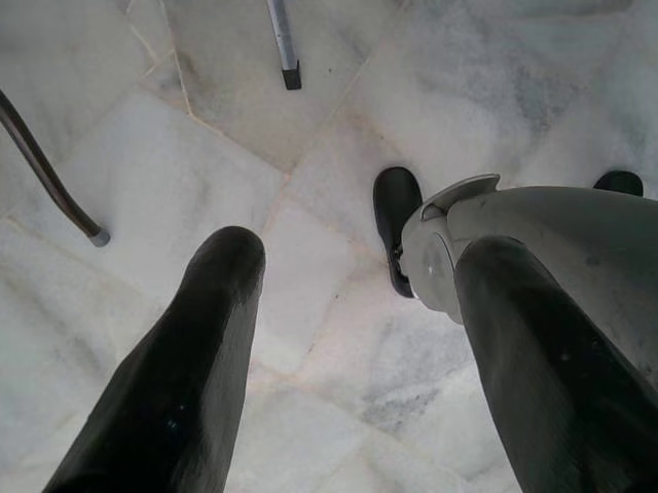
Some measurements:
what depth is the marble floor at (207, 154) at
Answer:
About 59.6 cm
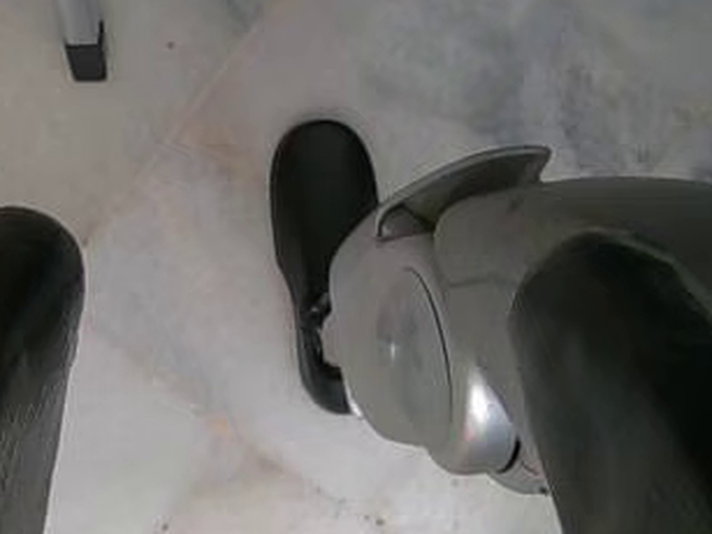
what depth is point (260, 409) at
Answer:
About 62.4 cm
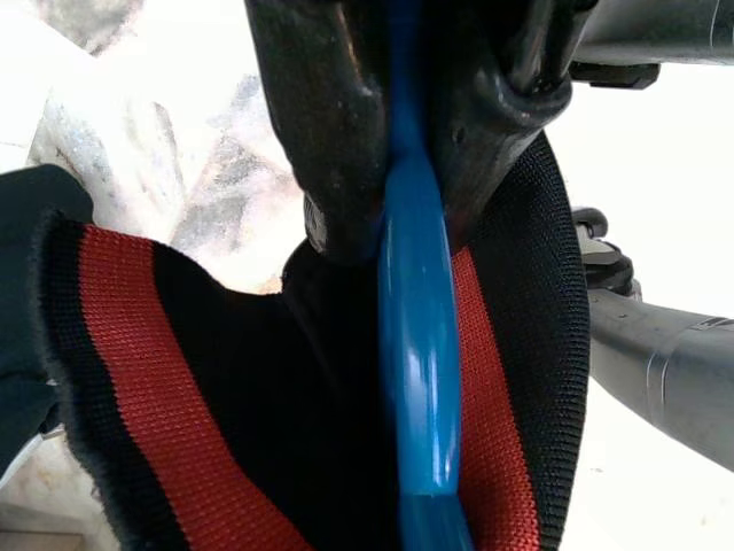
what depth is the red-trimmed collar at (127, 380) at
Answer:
About 7.2 cm
